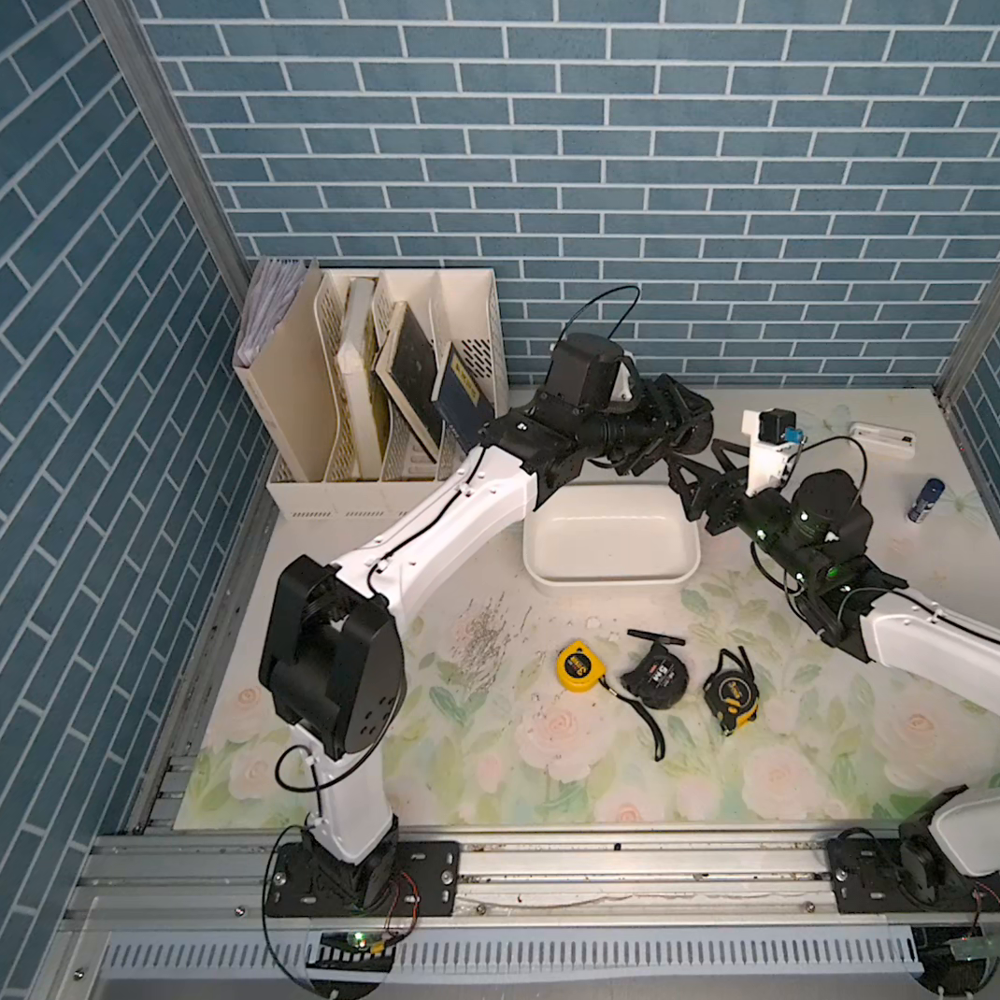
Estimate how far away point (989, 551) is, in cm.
103.8
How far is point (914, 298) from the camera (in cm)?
113.4
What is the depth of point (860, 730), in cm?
86.3
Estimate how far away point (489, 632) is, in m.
0.942
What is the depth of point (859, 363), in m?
1.236
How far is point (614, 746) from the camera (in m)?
0.851
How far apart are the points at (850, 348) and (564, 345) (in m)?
0.745
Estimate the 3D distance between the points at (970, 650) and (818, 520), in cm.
15.8
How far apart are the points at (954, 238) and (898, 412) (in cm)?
31.1
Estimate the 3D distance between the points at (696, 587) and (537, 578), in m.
0.233
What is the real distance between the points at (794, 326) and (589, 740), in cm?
74.0
